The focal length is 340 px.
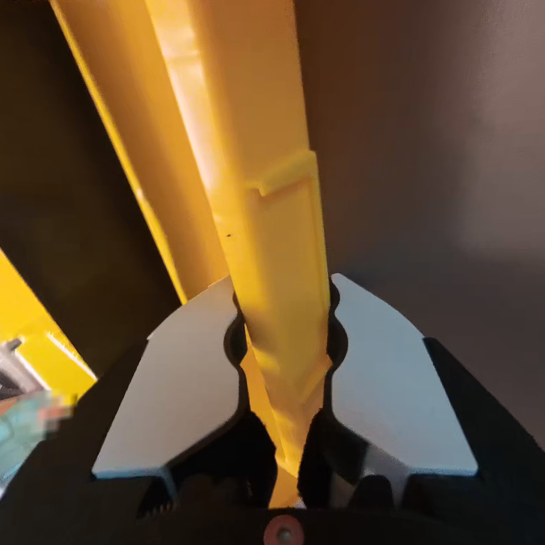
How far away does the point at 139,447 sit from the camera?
6.4cm

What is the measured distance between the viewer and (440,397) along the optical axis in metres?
0.072

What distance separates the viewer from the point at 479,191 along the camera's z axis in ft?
0.296

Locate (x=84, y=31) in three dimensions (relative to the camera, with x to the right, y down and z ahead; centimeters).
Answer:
(-7.6, -9.7, 15.3)

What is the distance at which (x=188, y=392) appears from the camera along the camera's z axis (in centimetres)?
7.6

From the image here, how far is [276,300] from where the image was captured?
93 millimetres

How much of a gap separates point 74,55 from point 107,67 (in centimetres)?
2.1

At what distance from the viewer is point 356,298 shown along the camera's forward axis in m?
0.108

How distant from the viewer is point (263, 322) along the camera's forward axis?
0.323ft

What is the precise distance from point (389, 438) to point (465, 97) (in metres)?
0.080

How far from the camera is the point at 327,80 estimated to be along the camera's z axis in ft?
0.344

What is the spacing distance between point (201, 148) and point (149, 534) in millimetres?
70

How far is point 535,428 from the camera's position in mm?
111

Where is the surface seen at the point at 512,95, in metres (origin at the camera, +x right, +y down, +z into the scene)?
(0.053, -0.039, 0.077)

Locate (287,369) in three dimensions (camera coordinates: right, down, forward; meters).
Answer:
(0.005, 0.032, 0.107)

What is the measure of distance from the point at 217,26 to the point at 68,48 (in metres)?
0.144
